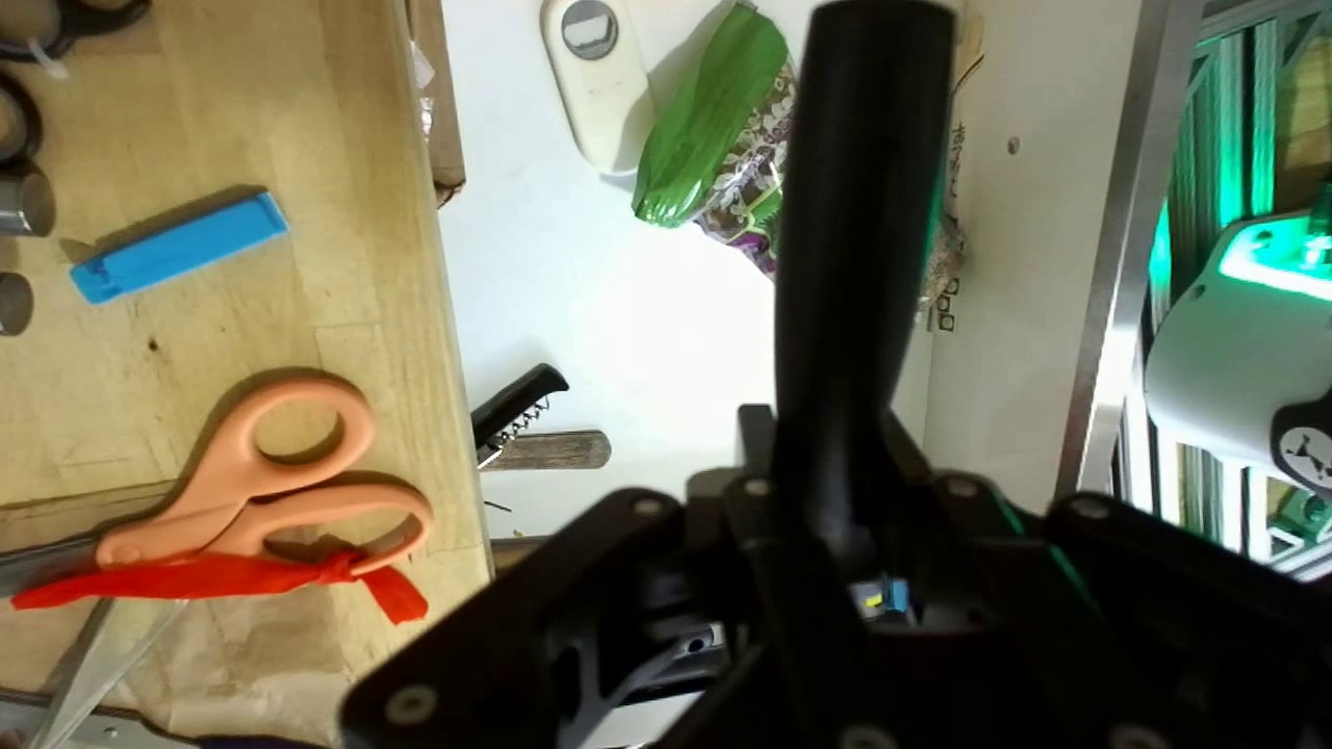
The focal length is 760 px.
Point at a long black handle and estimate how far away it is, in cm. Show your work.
Pixel: (862, 183)
Opposite edges: (779, 268), (919, 282)
Apparent size = √((919 − 779)² + (282 − 268)²) = 141 px
Actual size ≈ 2.5 cm
Distance = focal length × actual size ÷ apparent size = 760 × 2.5 ÷ 141 = 13.5 cm
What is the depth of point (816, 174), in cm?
13.2
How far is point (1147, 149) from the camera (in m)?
0.358
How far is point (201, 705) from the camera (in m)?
0.312
